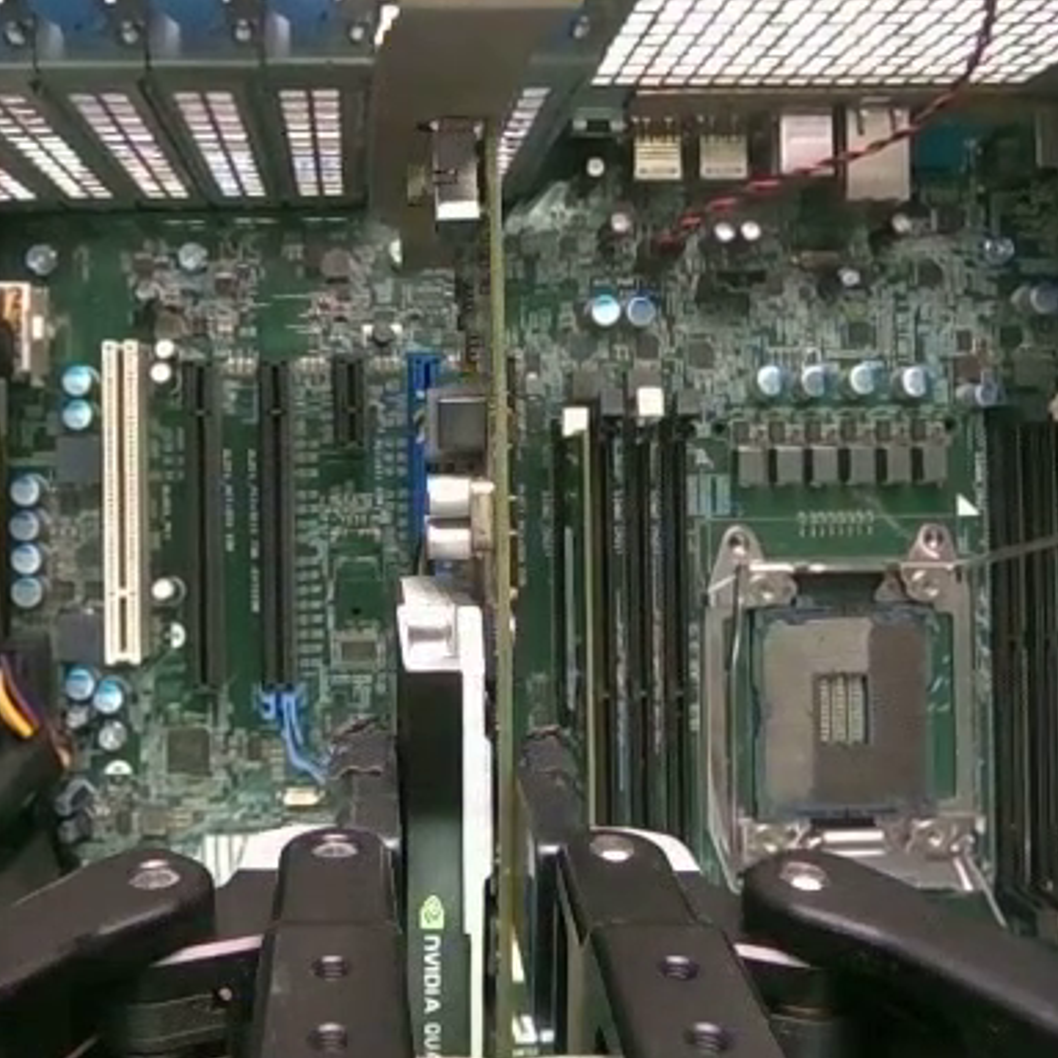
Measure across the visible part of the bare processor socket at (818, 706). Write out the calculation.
True size ≈ 7.9 cm
Opposite edges: (701, 706), (979, 706)
Apparent size = 979 − 701 = 278 px
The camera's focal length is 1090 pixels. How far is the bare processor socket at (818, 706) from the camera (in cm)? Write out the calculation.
Distance = focal length × true size / apparent size = 1090 × 7.9 / 278 = 31.0 cm
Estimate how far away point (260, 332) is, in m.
0.300
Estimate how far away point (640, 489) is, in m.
0.299
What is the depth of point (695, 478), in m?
0.302
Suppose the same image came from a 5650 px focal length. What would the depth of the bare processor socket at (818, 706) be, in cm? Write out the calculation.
Distance = focal length × true size / apparent size = 5650 × 7.9 / 278 = 160.6 cm
